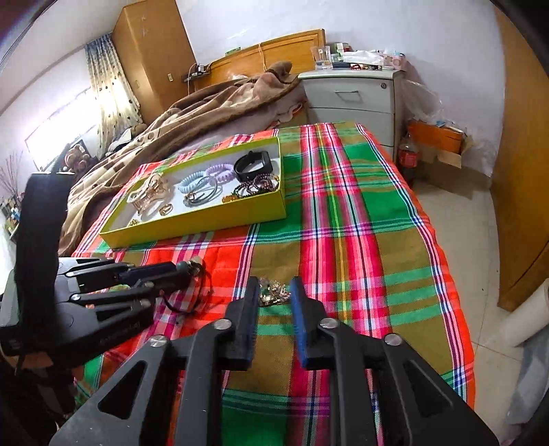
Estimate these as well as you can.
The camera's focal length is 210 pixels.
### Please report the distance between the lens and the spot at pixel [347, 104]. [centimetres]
70.4 cm

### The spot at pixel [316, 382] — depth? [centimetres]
10.2 cm

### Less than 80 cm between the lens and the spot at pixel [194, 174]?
Yes

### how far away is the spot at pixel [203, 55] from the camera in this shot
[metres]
1.468 m

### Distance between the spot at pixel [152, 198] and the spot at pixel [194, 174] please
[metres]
0.082 m

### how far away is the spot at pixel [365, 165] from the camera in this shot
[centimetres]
24.1 cm

